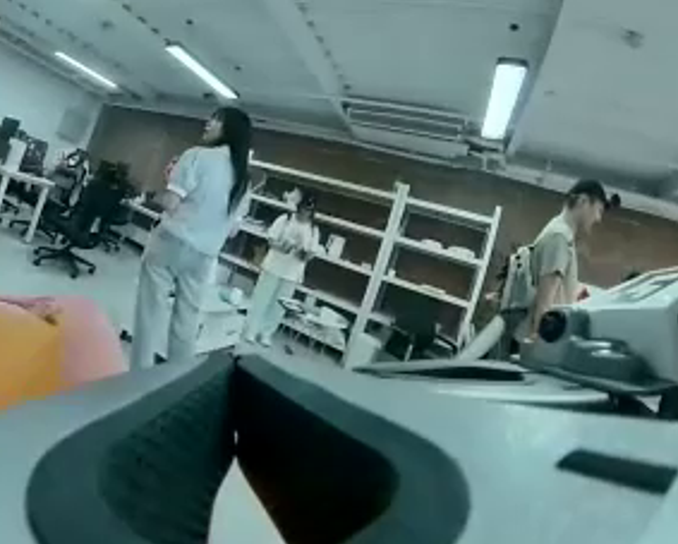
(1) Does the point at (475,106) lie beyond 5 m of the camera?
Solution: No.
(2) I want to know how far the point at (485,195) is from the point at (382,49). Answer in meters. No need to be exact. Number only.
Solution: 2.2
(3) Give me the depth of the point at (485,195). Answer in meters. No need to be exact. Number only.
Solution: 4.3
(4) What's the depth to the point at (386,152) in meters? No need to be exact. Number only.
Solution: 4.5
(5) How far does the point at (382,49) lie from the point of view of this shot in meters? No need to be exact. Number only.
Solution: 2.9
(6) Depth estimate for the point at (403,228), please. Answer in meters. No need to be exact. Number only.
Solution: 4.3
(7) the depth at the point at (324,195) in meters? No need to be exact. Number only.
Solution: 4.6
